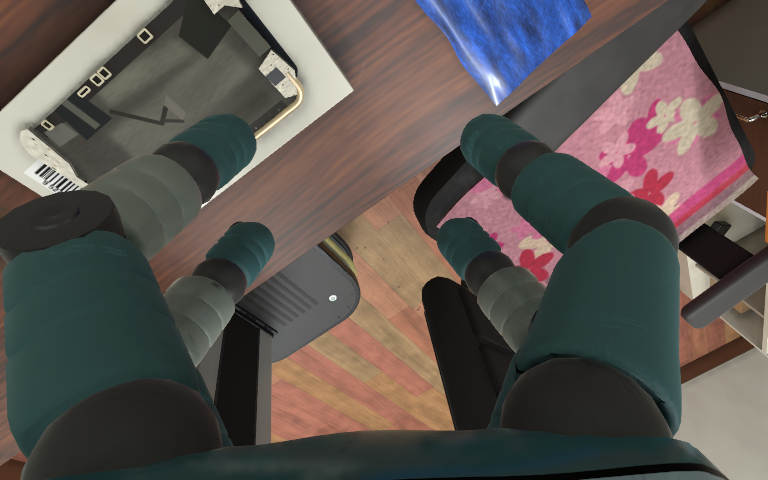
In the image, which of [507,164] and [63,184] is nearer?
[507,164]

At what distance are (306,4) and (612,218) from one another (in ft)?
0.698

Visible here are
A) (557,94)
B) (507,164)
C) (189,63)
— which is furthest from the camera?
(557,94)

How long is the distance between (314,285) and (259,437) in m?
0.362

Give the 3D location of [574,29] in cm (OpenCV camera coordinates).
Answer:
(12.5, -13.8, 26.0)

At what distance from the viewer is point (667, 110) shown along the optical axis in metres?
0.633

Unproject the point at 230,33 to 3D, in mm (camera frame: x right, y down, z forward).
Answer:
(-77, -103, 198)

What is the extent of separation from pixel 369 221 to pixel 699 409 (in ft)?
7.335

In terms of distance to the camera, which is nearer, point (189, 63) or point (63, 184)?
point (189, 63)

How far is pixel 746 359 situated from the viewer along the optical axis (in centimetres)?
219.1

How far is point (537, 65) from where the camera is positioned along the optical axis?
269 millimetres

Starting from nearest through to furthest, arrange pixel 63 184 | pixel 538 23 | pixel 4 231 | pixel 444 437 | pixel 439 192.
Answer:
pixel 444 437 → pixel 4 231 → pixel 63 184 → pixel 538 23 → pixel 439 192

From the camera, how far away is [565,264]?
0.221 feet

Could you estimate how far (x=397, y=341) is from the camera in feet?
5.305

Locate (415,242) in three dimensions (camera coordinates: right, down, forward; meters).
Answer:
(0.106, 0.008, 1.329)

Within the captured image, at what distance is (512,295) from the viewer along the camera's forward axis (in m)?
0.109

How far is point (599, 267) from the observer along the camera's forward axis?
61 mm

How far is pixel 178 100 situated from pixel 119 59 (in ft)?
0.098

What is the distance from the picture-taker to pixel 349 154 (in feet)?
0.915

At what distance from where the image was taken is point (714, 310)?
2.550ft

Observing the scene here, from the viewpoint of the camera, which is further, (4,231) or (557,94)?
(557,94)

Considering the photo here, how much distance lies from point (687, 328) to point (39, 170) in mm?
2620

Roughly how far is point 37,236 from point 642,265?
9.5cm
